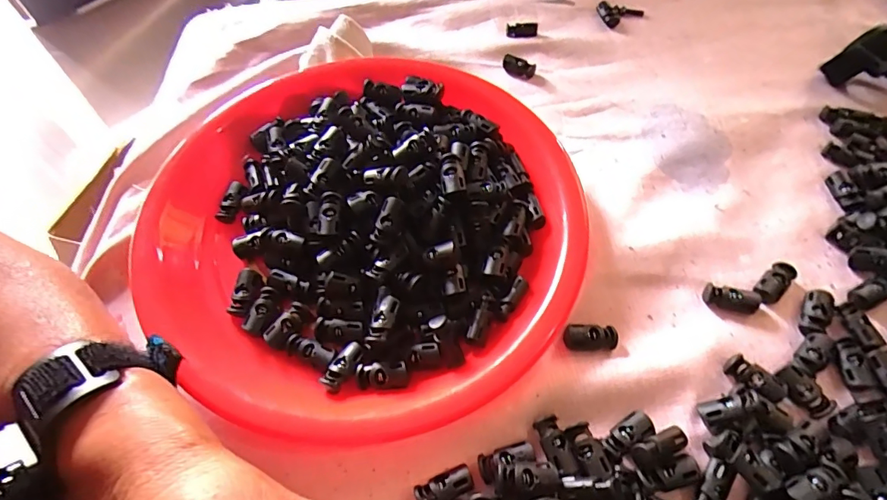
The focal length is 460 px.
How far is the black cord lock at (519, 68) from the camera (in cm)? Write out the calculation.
Endpoints: (502, 61), (535, 74)
Real size ≈ 3.0 cm
Size in the image = √((535 - 502)² + (74 - 61)²) = 35 px
Depth = focal length × real size / size in the image = 460 × 3.0 / 35 = 39.4 cm
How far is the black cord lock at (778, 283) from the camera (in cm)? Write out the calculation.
Endpoints: (791, 264), (761, 302)
Real size ≈ 2.8 cm
Size in the image = √((791 - 761)² + (302 - 264)²) = 48 px
Depth = focal length × real size / size in the image = 460 × 2.8 / 48 = 26.8 cm
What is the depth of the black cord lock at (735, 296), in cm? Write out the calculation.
Endpoints: (701, 293), (760, 304)
Real size ≈ 3.4 cm
Size in the image = √((760 - 701)² + (304 - 293)²) = 60 px
Depth = focal length × real size / size in the image = 460 × 3.4 / 60 = 26.1 cm
